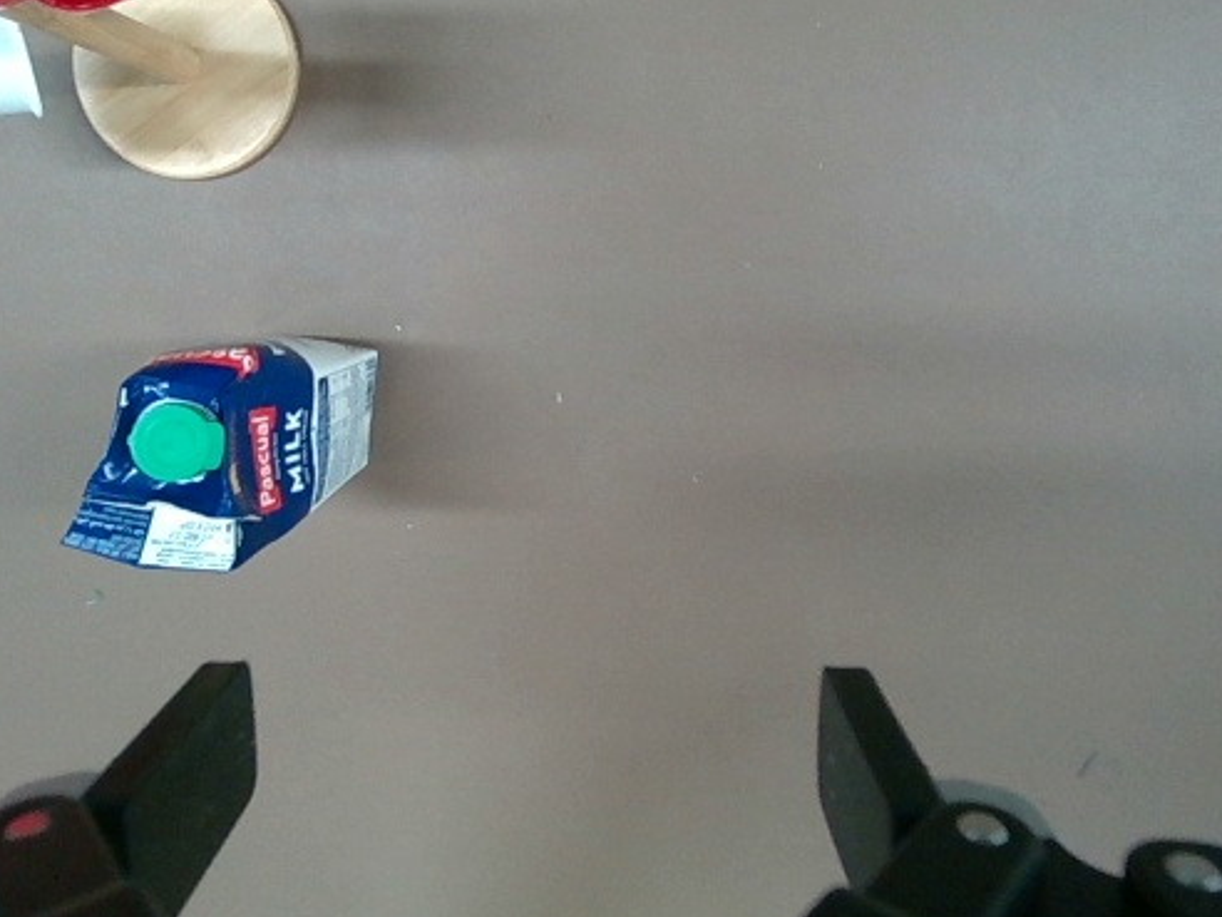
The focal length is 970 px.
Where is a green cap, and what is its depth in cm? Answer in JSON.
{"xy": [177, 438], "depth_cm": 37.5}
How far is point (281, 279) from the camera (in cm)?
56.5
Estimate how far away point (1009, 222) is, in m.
0.560
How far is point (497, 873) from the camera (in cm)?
61.2
